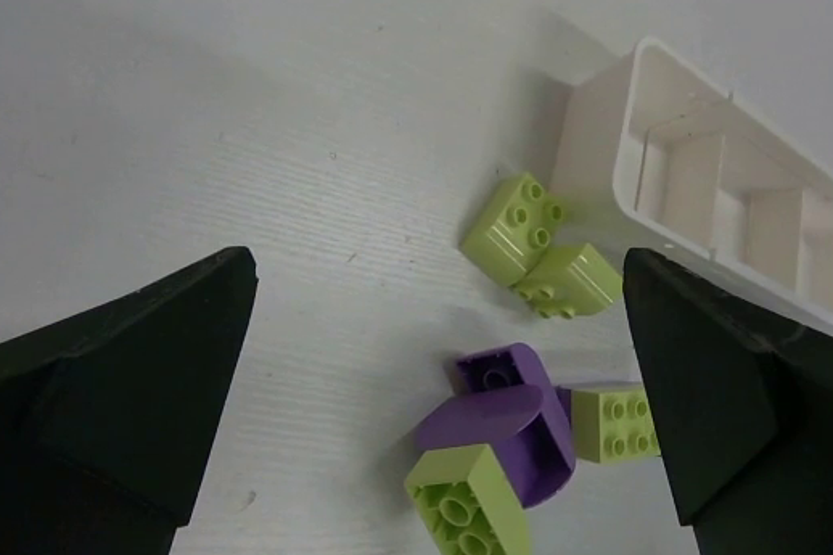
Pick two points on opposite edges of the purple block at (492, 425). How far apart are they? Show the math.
True span ≈ 6.3 cm
Edges: (447, 400), (572, 469)
Span in pixels = √((572 - 447)² + (469 - 400)²) = 143 px
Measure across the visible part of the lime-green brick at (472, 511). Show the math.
True span ≈ 3.5 cm
Edges: (431, 533), (514, 490)
Span in pixels = √((514 - 431)² + (533 - 490)²) = 93 px
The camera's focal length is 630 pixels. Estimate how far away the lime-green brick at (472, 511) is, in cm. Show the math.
Depth = focal length × true span / span in pixels = 630 × 3.5 / 93 = 23.7 cm
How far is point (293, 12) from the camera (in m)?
0.279
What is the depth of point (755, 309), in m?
0.103
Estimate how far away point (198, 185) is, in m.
0.245
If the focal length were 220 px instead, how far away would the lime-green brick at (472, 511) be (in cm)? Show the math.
Depth = focal length × true span / span in pixels = 220 × 3.5 / 93 = 8.3 cm
